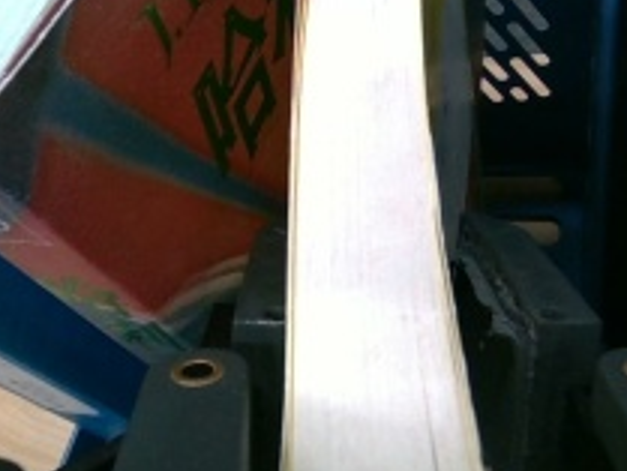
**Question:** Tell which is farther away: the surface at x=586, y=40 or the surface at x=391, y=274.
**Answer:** The surface at x=586, y=40

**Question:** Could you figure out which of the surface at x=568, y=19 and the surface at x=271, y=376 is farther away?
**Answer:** The surface at x=568, y=19

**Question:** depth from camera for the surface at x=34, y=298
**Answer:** ~15.0 centimeters

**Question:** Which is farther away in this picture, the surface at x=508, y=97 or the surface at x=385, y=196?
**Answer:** The surface at x=508, y=97

